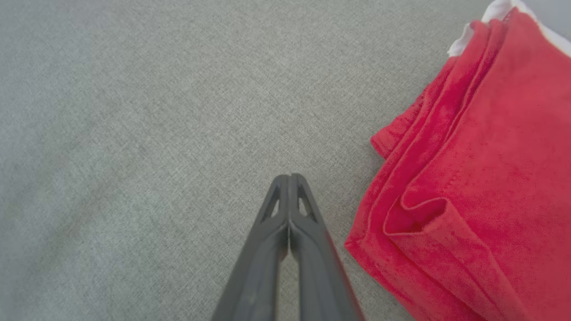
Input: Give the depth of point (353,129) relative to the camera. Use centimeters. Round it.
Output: Approximately 17 cm.
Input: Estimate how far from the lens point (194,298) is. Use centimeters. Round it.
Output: About 15 cm from the camera.
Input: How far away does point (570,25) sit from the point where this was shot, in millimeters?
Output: Looks like 220 mm.
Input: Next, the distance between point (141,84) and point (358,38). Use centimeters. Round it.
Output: ~17 cm
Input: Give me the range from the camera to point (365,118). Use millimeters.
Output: Depth: 175 mm.
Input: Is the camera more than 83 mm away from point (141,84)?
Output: Yes.
